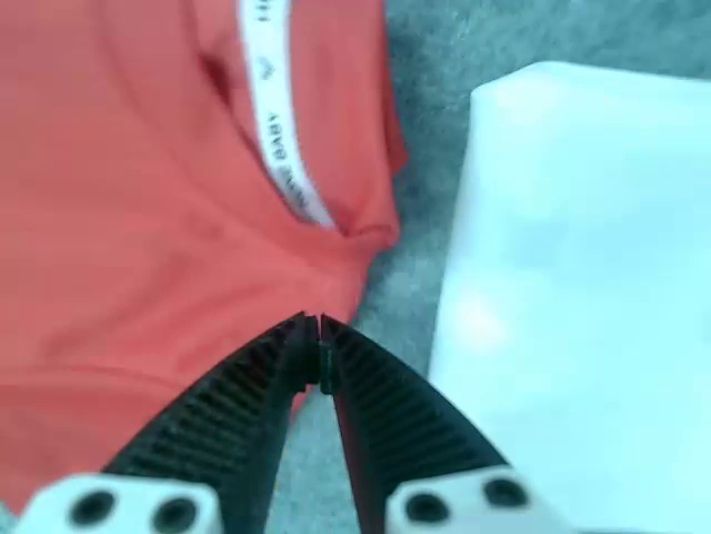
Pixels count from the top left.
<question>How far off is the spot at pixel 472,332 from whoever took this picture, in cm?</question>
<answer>15.1 centimeters or so.</answer>
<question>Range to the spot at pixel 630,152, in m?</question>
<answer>About 0.125 meters.</answer>
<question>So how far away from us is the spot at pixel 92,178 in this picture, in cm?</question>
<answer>Around 14.3 centimeters.</answer>
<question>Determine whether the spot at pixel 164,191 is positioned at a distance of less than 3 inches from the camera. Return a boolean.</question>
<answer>false</answer>
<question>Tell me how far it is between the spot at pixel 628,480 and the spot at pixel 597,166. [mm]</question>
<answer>I'd say 116 millimeters.</answer>
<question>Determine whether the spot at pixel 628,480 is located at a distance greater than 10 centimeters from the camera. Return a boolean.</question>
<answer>true</answer>
